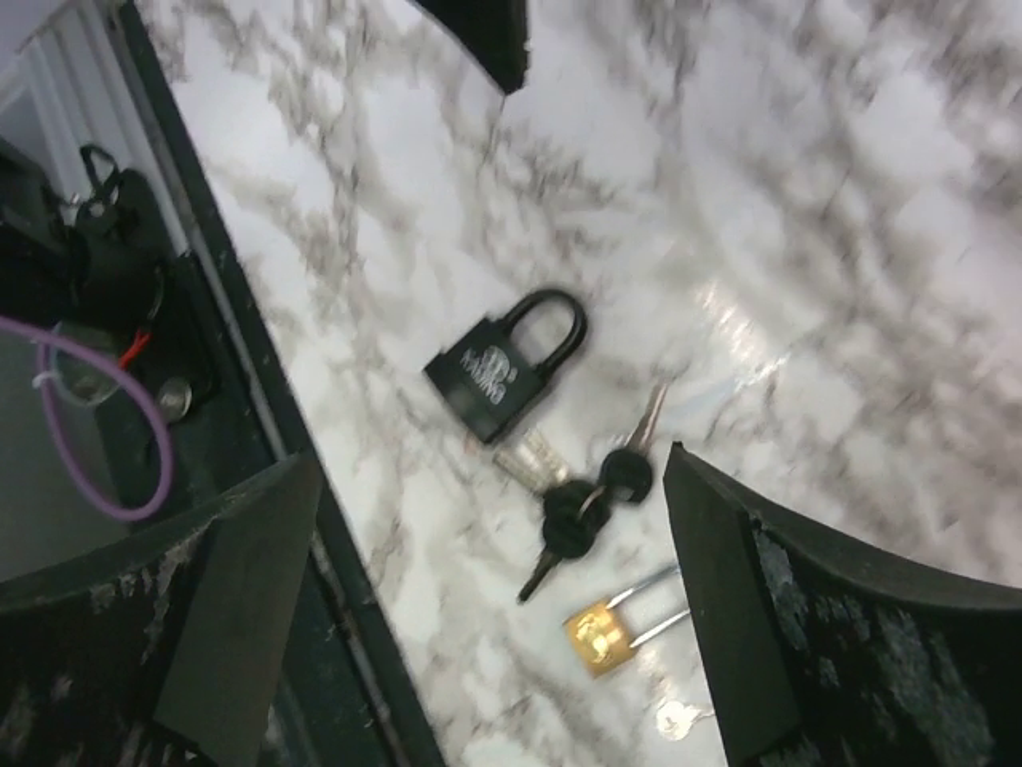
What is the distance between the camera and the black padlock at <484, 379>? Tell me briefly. 32.3 cm from the camera.
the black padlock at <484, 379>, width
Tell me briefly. roughly 5.0 cm
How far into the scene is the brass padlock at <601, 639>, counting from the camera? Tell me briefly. Close to 30.5 cm.
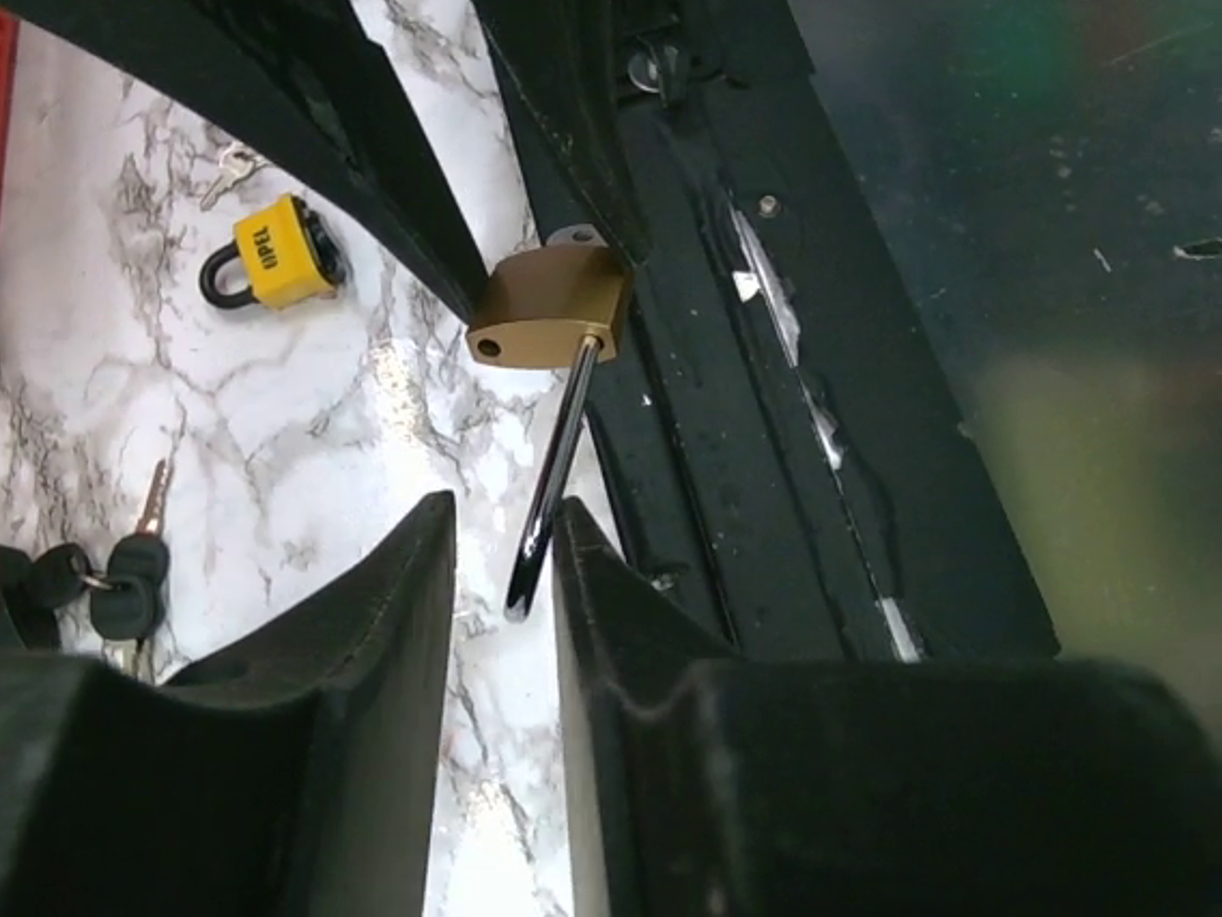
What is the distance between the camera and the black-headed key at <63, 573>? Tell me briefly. 36.5 cm from the camera.
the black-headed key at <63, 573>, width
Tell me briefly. roughly 3.1 cm
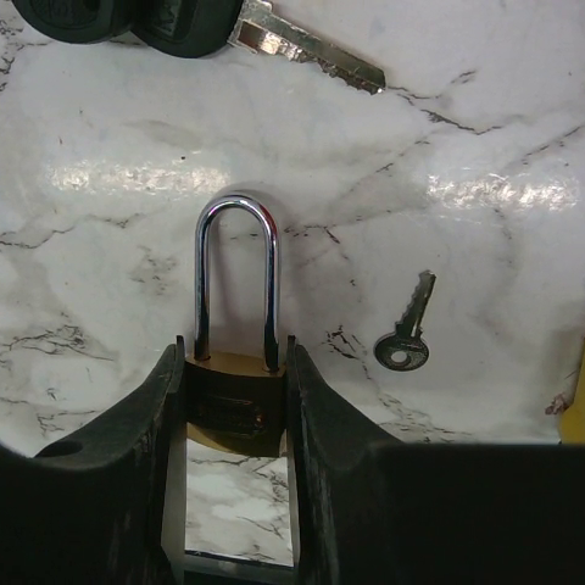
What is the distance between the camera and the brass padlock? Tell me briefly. 13.0 cm from the camera.
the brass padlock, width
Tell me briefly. roughly 2.4 cm
